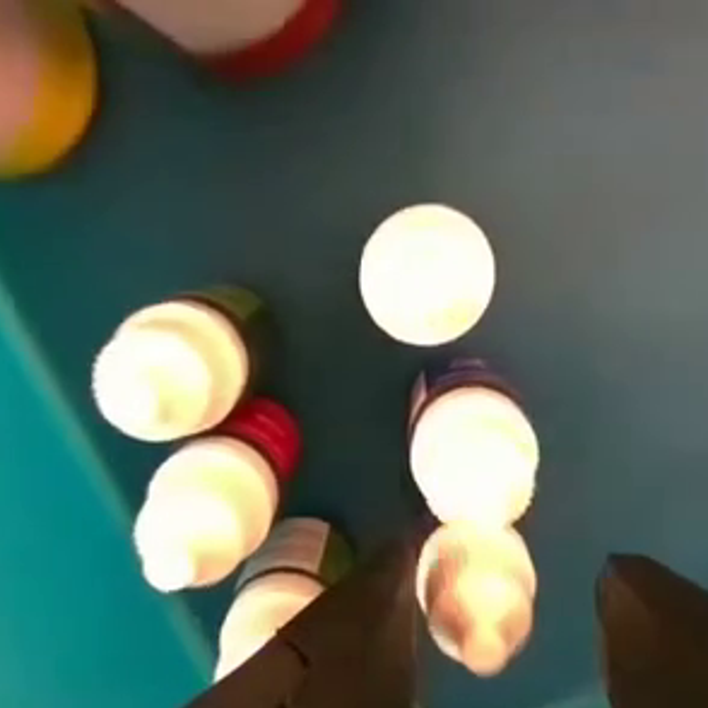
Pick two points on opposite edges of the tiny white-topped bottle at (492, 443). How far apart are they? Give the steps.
Actual size ≈ 1.7 cm
Endpoints: (410, 443), (538, 443)
Size in pixels = 538 - 410 = 128 px
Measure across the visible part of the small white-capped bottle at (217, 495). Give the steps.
Actual size ≈ 1.7 cm
Endpoints: (175, 453), (262, 540)
Size in pixels = sqrt((262 - 175)^2 + (540 - 453)^2) = 123 px
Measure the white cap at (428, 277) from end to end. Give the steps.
Actual size ≈ 1.7 cm
Endpoints: (428, 205), (428, 345)
Size in pixels = 345 - 205 = 140 px
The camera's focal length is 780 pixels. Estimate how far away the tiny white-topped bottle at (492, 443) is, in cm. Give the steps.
Depth = focal length * actual size / size in pixels = 780 * 1.7 / 128 = 10.4 cm
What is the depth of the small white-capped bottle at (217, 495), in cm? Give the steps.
Depth = focal length * actual size / size in pixels = 780 * 1.7 / 123 = 10.8 cm
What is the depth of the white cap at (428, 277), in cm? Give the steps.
Depth = focal length * actual size / size in pixels = 780 * 1.7 / 140 = 9.5 cm
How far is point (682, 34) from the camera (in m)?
0.124
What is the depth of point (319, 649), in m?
0.071
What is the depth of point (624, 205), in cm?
13.1
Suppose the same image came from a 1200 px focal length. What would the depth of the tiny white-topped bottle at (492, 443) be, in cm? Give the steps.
Depth = focal length * actual size / size in pixels = 1200 * 1.7 / 128 = 15.9 cm
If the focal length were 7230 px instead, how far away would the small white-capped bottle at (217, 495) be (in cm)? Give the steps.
Depth = focal length * actual size / size in pixels = 7230 * 1.7 / 123 = 99.9 cm
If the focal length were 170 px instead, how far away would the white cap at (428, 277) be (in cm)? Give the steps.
Depth = focal length * actual size / size in pixels = 170 * 1.7 / 140 = 2.1 cm
